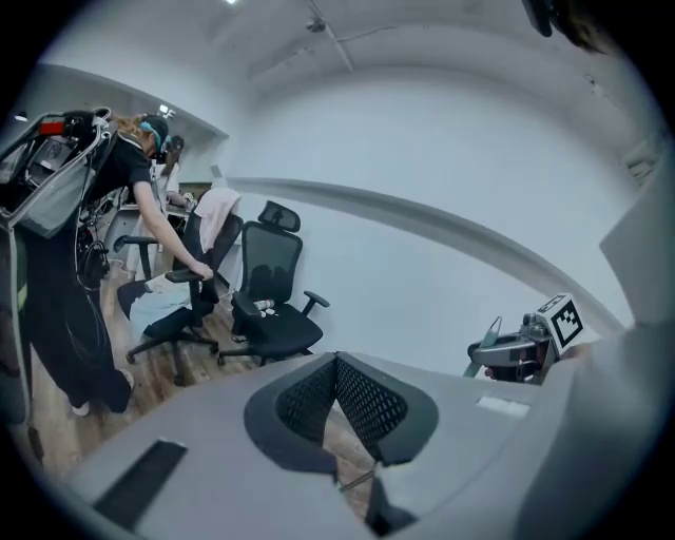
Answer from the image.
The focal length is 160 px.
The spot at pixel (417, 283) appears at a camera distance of 40.2 in.
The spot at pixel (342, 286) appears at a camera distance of 49.8 in.
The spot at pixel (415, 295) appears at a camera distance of 40.4 in.
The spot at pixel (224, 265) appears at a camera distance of 80.3 in.
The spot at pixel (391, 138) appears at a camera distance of 37.0 in.
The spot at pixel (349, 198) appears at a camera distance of 48.8 in.
